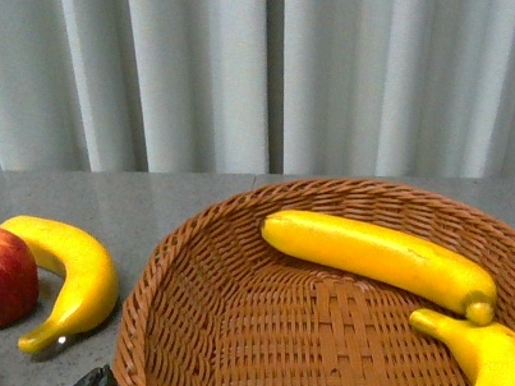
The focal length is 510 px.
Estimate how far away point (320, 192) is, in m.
0.420
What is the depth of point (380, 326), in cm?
34.7
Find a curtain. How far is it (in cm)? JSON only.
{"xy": [240, 51], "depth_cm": 57.3}
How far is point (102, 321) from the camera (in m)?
0.364
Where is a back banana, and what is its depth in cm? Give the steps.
Location: (375, 256)
Edge pixels: (269, 215), (495, 298)
Size in pixels = sqrt((495 - 269)**2 + (298 - 215)**2) = 241 px
Physical size ~ 17.6 cm
Depth = focal length * physical size / size in pixels = 510 * 17.6 / 241 = 37.2 cm
